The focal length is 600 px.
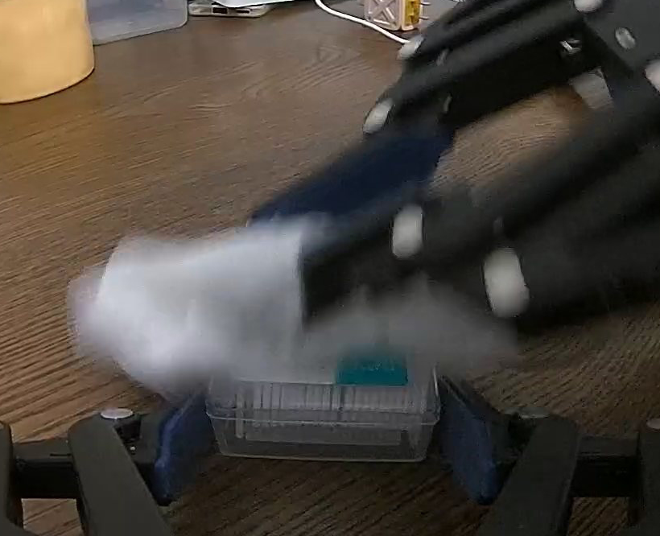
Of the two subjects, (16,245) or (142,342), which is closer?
(142,342)

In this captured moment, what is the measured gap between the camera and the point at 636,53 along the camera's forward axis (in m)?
0.112

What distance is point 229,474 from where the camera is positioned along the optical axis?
15.0 centimetres

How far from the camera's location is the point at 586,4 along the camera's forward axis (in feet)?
0.425

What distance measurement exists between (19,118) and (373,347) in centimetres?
31.0

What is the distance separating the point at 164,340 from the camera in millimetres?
124

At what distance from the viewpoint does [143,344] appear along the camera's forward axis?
0.125 meters

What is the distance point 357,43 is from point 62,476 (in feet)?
1.340

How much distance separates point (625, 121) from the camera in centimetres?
10.0

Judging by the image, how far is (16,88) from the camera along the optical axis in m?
0.348

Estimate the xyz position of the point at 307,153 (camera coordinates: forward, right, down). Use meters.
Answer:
(0.291, -0.011, -0.056)

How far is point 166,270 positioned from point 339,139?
0.188 meters

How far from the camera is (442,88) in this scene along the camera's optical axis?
0.471 feet

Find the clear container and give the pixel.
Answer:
(322, 410)

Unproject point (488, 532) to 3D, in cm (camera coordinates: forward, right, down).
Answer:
(6.8, 2.0, 3.3)

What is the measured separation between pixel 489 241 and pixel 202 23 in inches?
18.06

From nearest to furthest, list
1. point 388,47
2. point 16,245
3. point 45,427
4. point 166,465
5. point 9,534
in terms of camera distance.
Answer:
point 9,534, point 166,465, point 45,427, point 16,245, point 388,47

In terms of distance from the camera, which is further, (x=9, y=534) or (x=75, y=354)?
(x=75, y=354)
